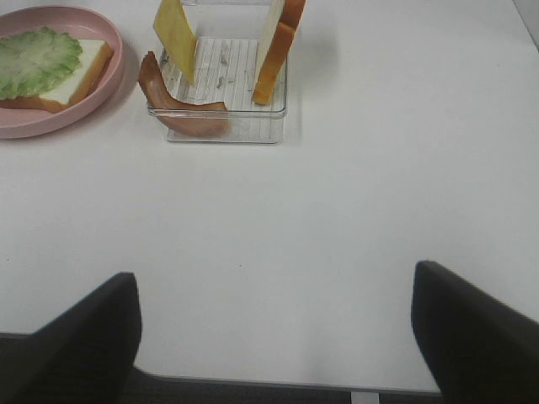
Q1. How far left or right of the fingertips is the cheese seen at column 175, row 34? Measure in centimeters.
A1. Left: 9 centimeters

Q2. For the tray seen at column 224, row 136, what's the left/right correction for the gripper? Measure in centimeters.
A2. Left: 4 centimeters

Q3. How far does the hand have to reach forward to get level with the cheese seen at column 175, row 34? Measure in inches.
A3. 15 inches

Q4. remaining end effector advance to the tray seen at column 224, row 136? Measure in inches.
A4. 12 inches

